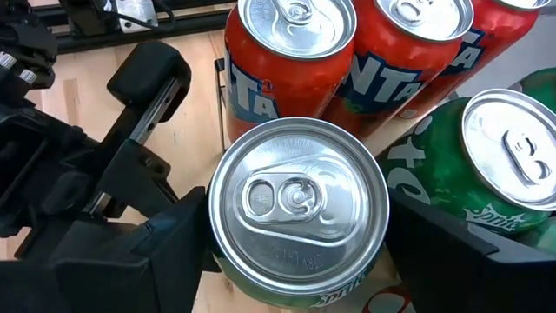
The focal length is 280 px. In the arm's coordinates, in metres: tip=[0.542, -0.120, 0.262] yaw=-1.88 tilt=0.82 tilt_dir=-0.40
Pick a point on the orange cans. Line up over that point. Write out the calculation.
Orange cans: pixel (291, 52)
Spot straight below the gripper: (303, 202)
Error right in the image ~ -0.006 m
Error up in the image ~ 0.059 m
Image right, in the arm's axes = (cos(yaw), sin(yaw)) = (cos(-1.88), sin(-1.88)) = (-0.304, -0.953)
Image up, in the arm's axes = (-sin(yaw), cos(yaw)) = (0.953, -0.304)
Move = error right * image right + error up * image up = -0.006 * (-0.304, -0.953) + 0.059 * (0.953, -0.304) = (0.058, -0.012) m
Target = tip + move = (0.542, -0.120) + (0.058, -0.012) = (0.600, -0.132) m
Length of the move = sqrt(0.058**2 + (-0.012)**2) = 0.059 m
Already lined up (within 0.02 m)? 0.059 >= 0.02, so no
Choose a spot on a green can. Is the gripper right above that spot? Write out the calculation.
Green can: pixel (299, 209)
Spot straight below the gripper: (303, 202)
Error right in the image ~ -0.006 m
Error up in the image ~ -0.008 m
Image right, in the arm's axes = (cos(yaw), sin(yaw)) = (cos(-1.88), sin(-1.88)) = (-0.304, -0.953)
Image up, in the arm's axes = (-sin(yaw), cos(yaw)) = (0.953, -0.304)
Move = error right * image right + error up * image up = -0.006 * (-0.304, -0.953) + (-0.008) * (0.953, -0.304) = (-0.006, 0.008) m
Target = tip + move = (0.542, -0.120) + (-0.006, 0.008) = (0.536, -0.112) m
Length of the move = sqrt((-0.006)**2 + 0.008**2) = 0.010 m
Lined up (within 0.02 m)? 0.010 < 0.02, so yes
